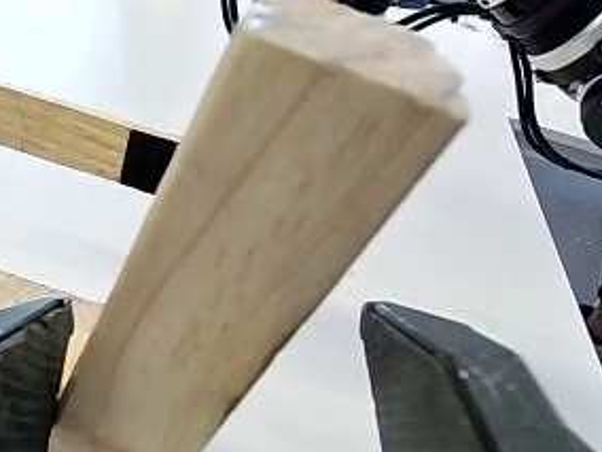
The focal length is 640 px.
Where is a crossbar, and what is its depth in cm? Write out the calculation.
Location: (54, 132)
Edge pixels: (27, 154), (46, 100)
Apparent size = sqrt((46 - 27)^2 + (154 - 100)^2) = 57 px
Real size: about 2.0 cm
Distance = focal length * real size / apparent size = 640 * 2.0 / 57 = 22.5 cm
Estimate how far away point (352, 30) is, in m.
0.07
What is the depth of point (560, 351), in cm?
45.2
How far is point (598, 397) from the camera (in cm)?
41.4
